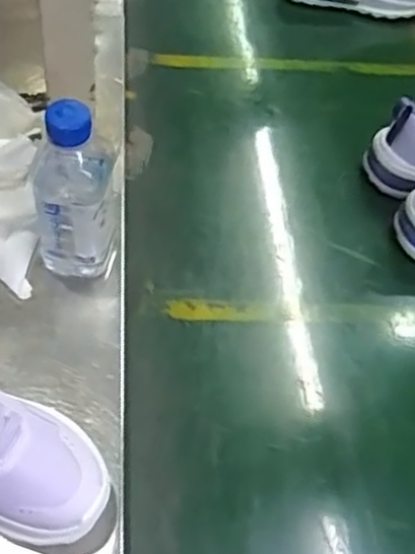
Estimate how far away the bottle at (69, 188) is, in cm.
51.7
